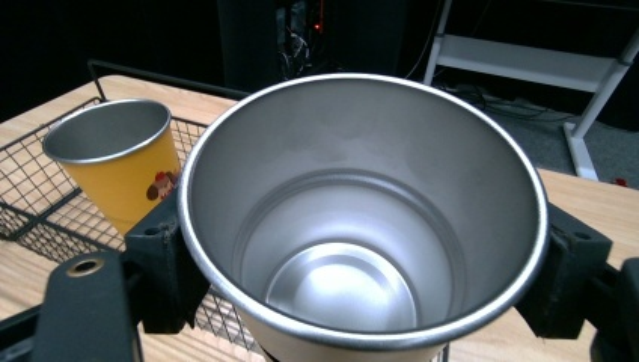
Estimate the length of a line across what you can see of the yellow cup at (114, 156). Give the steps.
Physical size ≈ 8.4 cm
Opposite edges: (81, 188), (166, 108)
Apparent size = √((166 − 81)² + (188 − 108)²) = 117 px
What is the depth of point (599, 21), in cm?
150.7
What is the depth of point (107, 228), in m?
0.31
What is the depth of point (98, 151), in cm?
27.0
